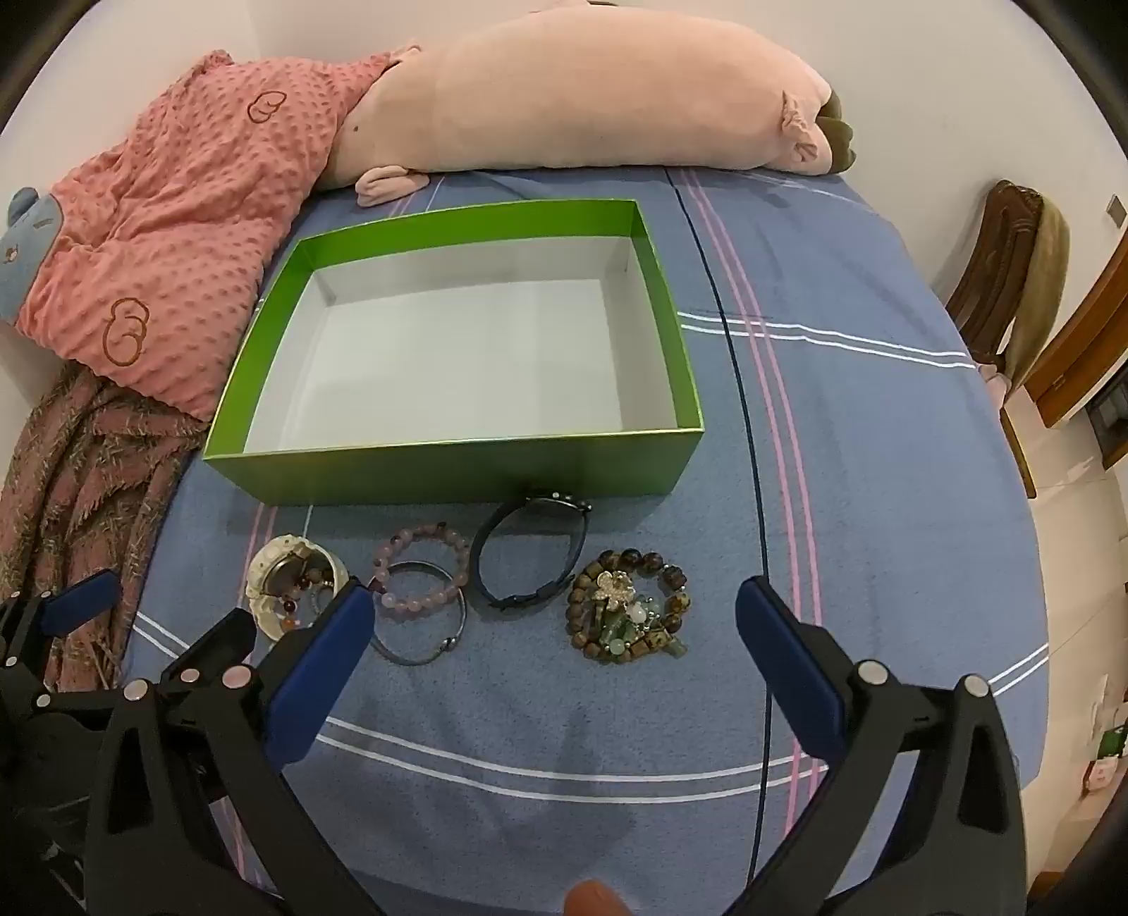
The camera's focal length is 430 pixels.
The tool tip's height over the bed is 0.10 metres.
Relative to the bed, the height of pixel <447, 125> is 0.08 metres.
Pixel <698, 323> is 0.00 metres above the bed.
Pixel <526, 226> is 0.05 metres above the bed.
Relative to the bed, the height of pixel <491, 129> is 0.07 metres.
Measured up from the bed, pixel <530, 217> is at 0.06 metres.
